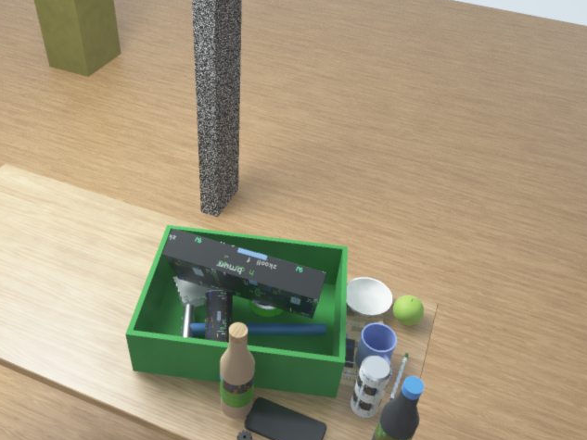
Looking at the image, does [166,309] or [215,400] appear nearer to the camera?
[215,400]

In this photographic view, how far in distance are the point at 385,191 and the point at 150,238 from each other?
1730 mm

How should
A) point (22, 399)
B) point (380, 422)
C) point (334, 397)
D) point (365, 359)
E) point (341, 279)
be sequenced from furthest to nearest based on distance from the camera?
1. point (22, 399)
2. point (341, 279)
3. point (334, 397)
4. point (365, 359)
5. point (380, 422)

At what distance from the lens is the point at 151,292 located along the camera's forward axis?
1.11 meters

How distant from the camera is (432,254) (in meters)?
2.55

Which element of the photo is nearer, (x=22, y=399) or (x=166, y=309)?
(x=166, y=309)

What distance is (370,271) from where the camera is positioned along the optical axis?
2.43 m

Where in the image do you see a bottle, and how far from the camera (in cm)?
[236,374], 92.7 cm

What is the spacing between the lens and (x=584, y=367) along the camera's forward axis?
7.061ft

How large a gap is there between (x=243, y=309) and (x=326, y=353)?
0.673 feet

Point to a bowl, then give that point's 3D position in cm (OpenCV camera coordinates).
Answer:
(368,296), at (17.0, 17.5, 126.6)

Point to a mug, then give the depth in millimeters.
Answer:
(377,341), 1147 millimeters

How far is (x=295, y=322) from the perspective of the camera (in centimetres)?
119.5

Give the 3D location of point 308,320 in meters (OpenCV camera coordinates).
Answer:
(0.032, 0.217, 1.204)

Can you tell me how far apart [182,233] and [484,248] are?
191.1cm

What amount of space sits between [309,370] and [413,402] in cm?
22.9

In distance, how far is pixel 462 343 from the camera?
218.7cm

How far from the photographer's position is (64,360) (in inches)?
42.51

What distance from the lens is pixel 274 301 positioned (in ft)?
3.67

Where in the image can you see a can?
[370, 386]

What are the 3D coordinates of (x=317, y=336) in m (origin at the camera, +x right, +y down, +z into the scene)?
(0.051, 0.247, 1.173)
